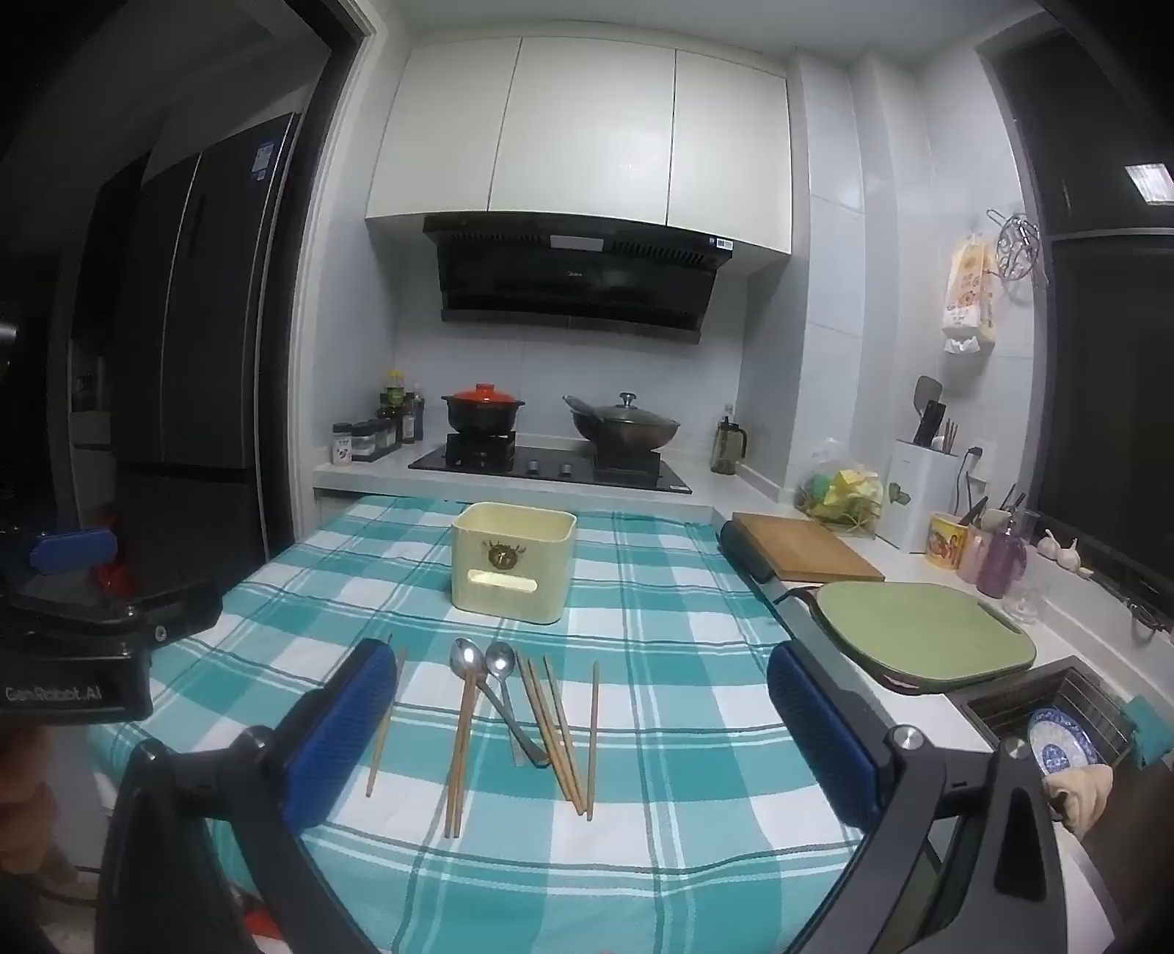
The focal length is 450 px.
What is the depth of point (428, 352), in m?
1.504
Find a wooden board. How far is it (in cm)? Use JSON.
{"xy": [800, 551], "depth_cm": 74.3}
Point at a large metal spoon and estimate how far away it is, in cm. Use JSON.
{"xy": [467, 660], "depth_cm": 48.0}
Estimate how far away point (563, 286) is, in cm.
130.3
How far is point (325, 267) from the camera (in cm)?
90.0
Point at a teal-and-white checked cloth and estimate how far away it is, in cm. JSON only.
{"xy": [715, 842], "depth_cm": 28.1}
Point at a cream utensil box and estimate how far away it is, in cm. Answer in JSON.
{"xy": [511, 555], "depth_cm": 57.9}
